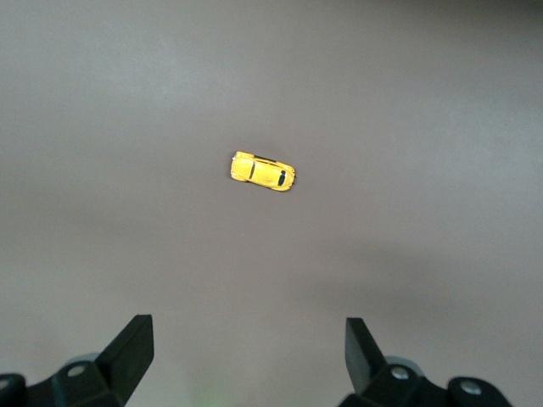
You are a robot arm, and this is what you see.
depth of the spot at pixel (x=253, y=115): 0.551 metres
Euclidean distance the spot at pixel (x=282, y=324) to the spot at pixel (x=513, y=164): 0.491 metres
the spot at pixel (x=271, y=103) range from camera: 0.546 metres
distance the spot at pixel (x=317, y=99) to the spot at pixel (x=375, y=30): 0.139 metres
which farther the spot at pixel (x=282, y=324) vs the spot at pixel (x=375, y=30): the spot at pixel (x=282, y=324)
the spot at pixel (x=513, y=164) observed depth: 0.549 metres
